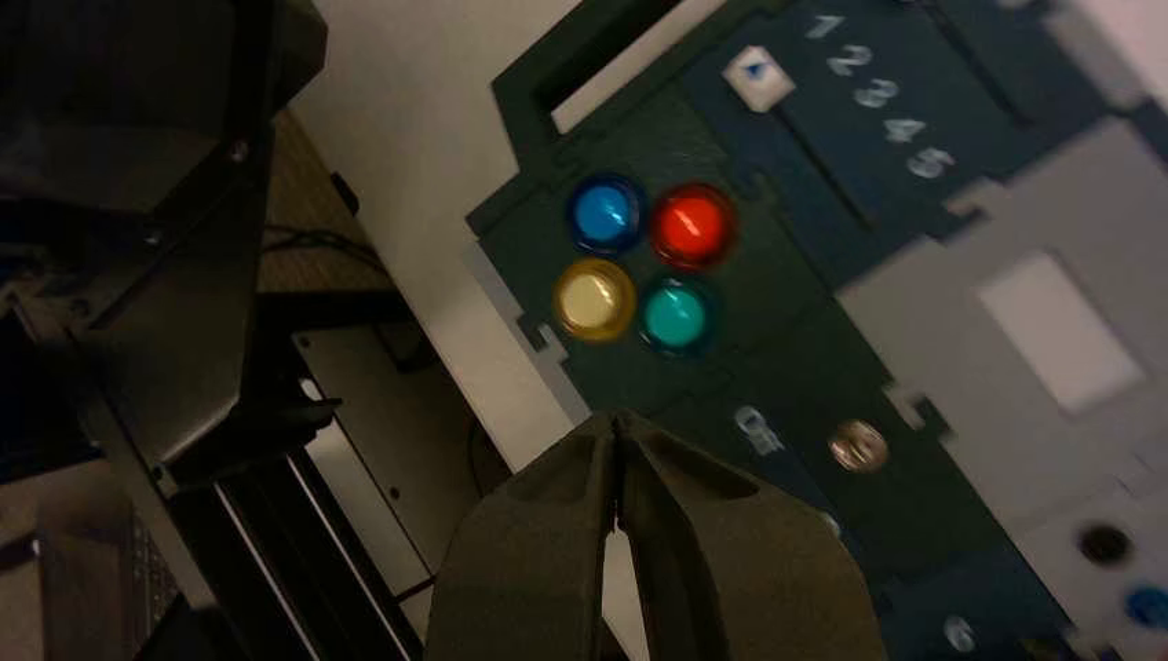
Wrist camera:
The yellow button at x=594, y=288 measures 3.0 cm across.
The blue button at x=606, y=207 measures 2.5 cm across.
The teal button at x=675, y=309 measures 2.2 cm across.
